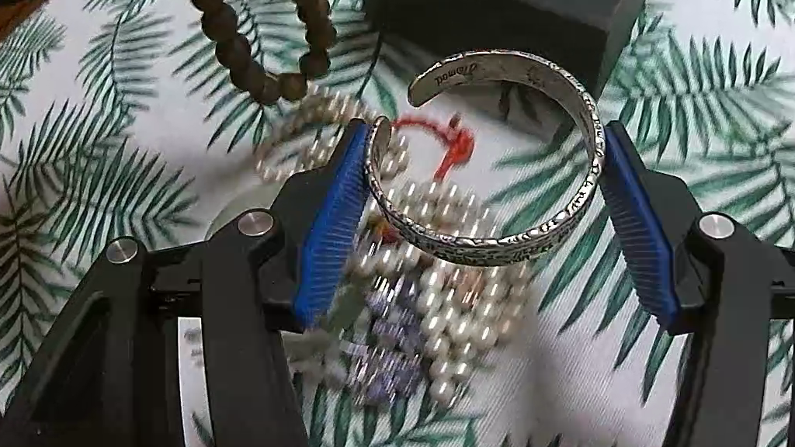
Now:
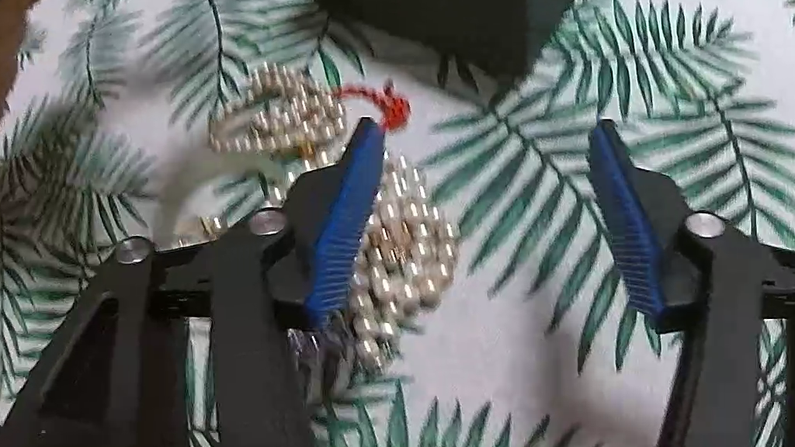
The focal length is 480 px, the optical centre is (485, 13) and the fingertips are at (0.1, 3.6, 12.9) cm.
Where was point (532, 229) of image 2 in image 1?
[599, 267]
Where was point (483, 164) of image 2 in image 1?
[549, 203]
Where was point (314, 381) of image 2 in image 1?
[382, 419]
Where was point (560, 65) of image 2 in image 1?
[621, 102]
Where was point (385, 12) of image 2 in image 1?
[442, 37]
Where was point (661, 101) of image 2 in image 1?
[716, 141]
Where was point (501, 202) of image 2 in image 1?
[568, 242]
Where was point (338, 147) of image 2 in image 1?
[400, 182]
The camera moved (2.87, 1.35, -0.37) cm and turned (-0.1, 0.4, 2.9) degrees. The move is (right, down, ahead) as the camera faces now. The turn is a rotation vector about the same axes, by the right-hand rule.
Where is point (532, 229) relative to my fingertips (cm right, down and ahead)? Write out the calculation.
In image 1: (599, 267)
Lens distortion: too large to triangulate
Depth by eye ≈ 15.8 cm
Right of the camera ≈ 1.6 cm
Down from the camera ≈ 7.7 cm
Offset = (right, down, depth) − fingertips = (1.6, 7.7, 15.8) − (0.1, 3.6, 12.9) = (1.5, 4.1, 2.9) cm
Between the fingers? no
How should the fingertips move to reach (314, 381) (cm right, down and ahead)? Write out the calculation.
In image 1: (382, 419)
Lens distortion: too large to triangulate
Depth by eye ≈ 11.5 cm
Right of the camera ≈ -5.6 cm
Down from the camera ≈ 12.1 cm
Offset = (right, down, depth) − fingertips = (-5.6, 12.1, 11.5) − (0.1, 3.6, 12.9) = (-5.7, 8.5, -1.4) cm
Between the fingers? no
